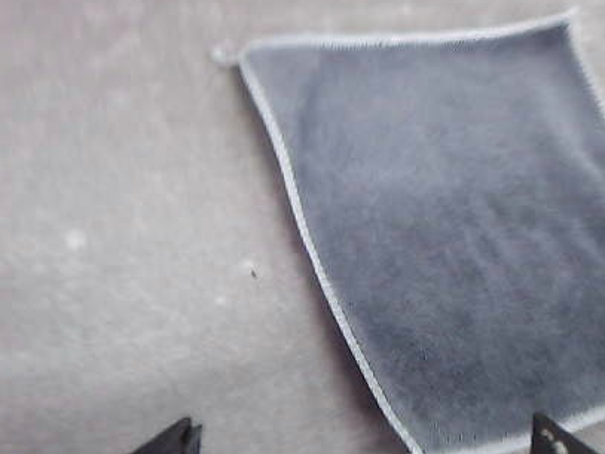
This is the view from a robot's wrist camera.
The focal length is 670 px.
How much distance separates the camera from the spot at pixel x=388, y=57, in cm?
About 41.8 cm.
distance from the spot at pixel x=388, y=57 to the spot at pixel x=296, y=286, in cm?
About 17.0 cm.
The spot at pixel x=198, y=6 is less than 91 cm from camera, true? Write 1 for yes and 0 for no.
1
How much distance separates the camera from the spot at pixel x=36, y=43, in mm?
About 368 mm.
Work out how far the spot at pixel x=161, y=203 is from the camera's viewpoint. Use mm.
About 337 mm.
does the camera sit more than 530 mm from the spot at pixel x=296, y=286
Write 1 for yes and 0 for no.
0
